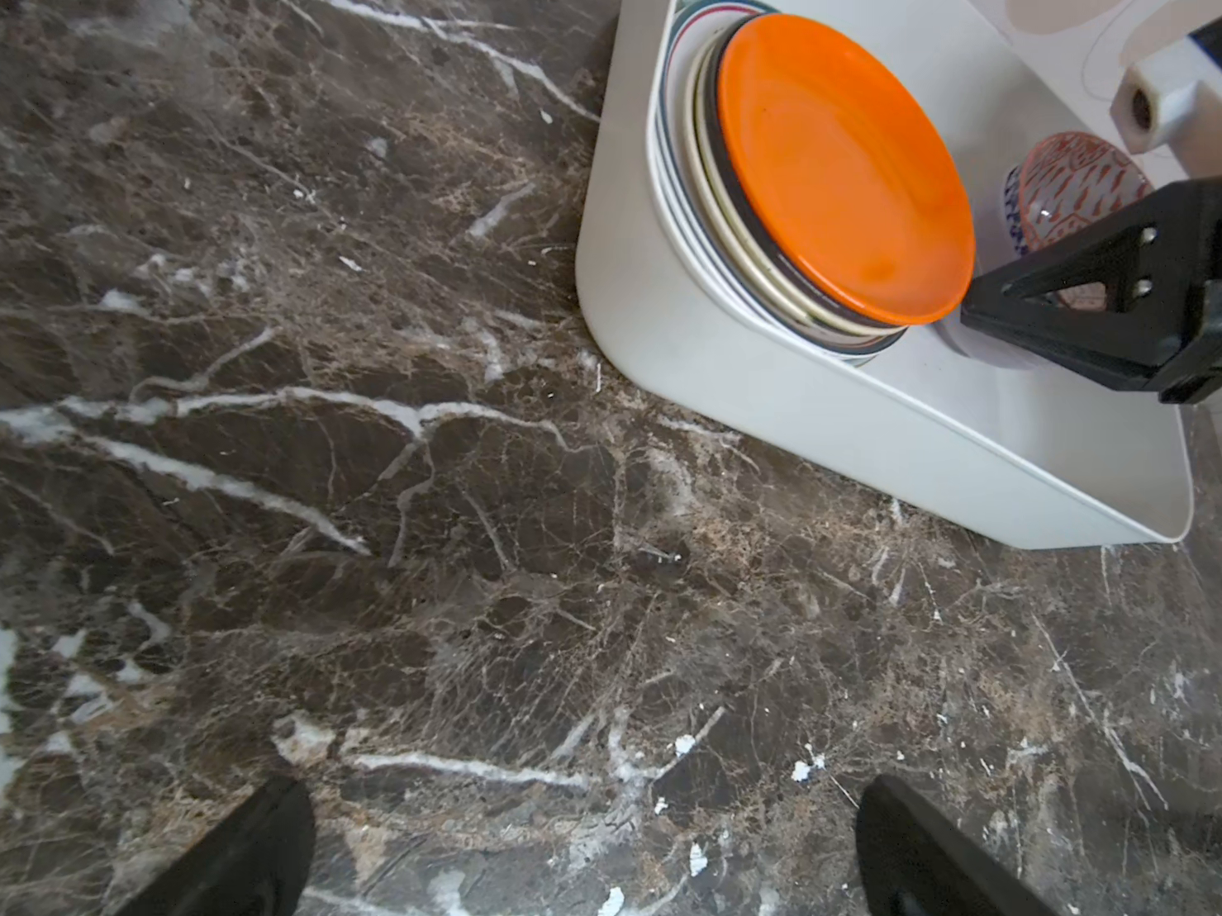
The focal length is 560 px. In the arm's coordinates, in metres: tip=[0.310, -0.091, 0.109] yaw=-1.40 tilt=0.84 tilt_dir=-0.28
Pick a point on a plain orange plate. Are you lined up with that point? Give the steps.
Plain orange plate: pixel (845, 170)
Spot straight below the gripper: (438, 743)
Gap right in the image ≈ 0.159 m
Gap up in the image ≈ 0.227 m
Image right, in the arm's axes = (cos(yaw), sin(yaw)) = (cos(-1.40), sin(-1.40)) = (0.170, -0.985)
Image up, in the arm's axes = (-sin(yaw), cos(yaw)) = (0.985, 0.170)
Move = gap right × image right + gap up × image up = 0.159 × (0.170, -0.985) + 0.227 × (0.985, 0.170) = (0.251, -0.118) m
Target = tip + move = (0.310, -0.091) + (0.251, -0.118) = (0.561, -0.209) m
Length of the move = √(0.251² + (-0.118)²) = 0.277 m
Lined up (within 0.02 m)? 0.277 ≥ 0.02, so no
